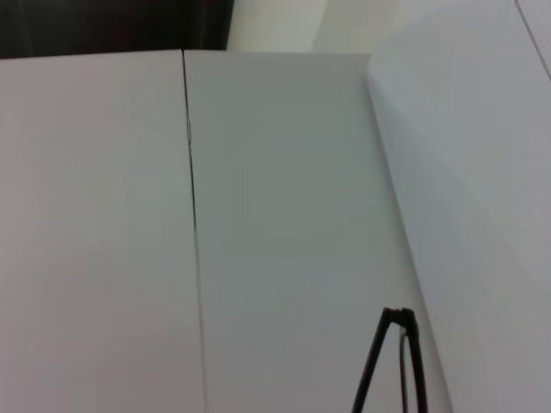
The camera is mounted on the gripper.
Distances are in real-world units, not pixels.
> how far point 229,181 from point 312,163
13.9 cm.
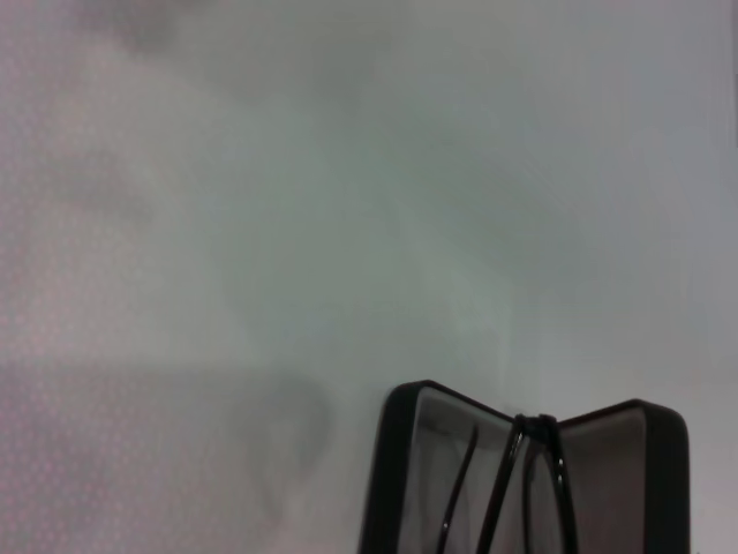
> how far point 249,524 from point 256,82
15.1 cm.
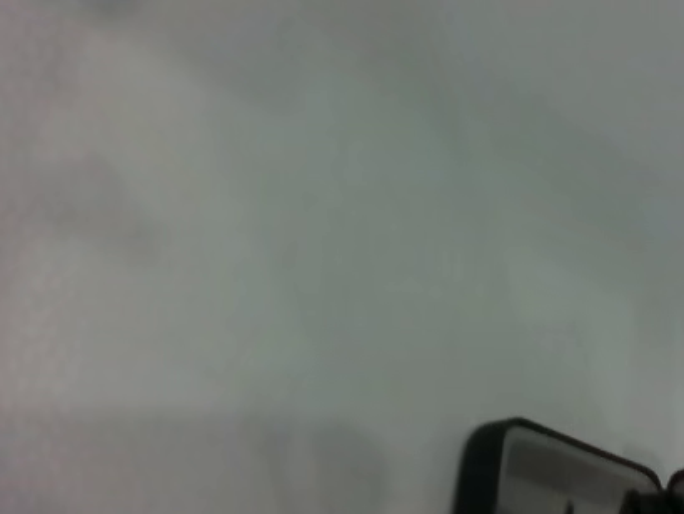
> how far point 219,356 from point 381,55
10.4 cm.
